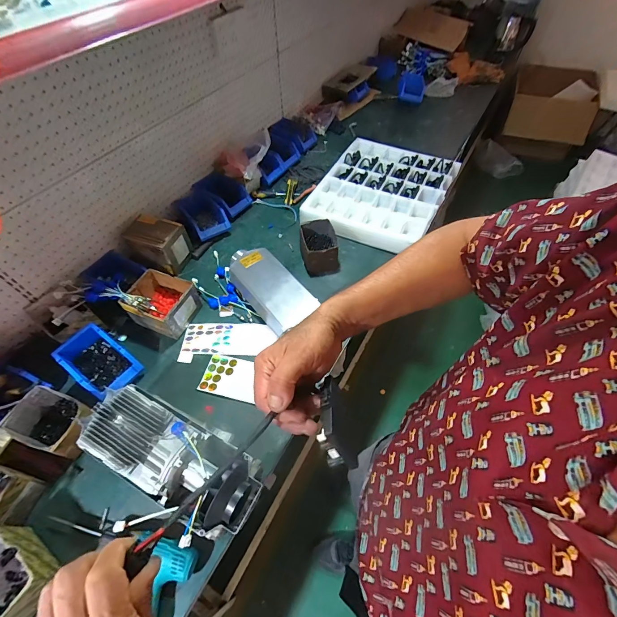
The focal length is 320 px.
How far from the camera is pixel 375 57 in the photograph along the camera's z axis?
1851 mm

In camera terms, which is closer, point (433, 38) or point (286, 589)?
point (286, 589)

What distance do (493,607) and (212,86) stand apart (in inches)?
50.33

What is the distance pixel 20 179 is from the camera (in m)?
0.695

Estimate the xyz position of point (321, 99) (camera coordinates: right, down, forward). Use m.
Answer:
(0.067, -1.054, 1.589)

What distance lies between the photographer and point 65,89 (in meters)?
0.694

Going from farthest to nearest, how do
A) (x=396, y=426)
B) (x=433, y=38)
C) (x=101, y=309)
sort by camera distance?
1. (x=433, y=38)
2. (x=396, y=426)
3. (x=101, y=309)

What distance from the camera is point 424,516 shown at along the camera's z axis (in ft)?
0.913

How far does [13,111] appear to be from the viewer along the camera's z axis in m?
0.634

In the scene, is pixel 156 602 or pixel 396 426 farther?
pixel 396 426

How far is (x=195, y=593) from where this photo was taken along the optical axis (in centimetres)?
58.4

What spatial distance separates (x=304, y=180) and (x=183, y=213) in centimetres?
49.9

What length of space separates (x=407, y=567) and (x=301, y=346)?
22.1 cm

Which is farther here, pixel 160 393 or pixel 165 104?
pixel 165 104

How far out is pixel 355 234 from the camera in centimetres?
108.1

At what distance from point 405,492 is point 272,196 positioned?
3.653 ft

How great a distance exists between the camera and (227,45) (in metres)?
0.944

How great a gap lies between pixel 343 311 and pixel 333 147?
1.333 meters

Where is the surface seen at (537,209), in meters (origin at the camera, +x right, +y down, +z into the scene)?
(0.218, -0.095, 0.301)

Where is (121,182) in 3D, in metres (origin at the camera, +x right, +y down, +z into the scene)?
(-0.526, -0.352, 0.885)

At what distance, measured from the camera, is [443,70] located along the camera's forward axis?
193.3cm

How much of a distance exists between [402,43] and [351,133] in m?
0.994

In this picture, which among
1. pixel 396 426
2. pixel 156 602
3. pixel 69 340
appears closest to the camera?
pixel 156 602
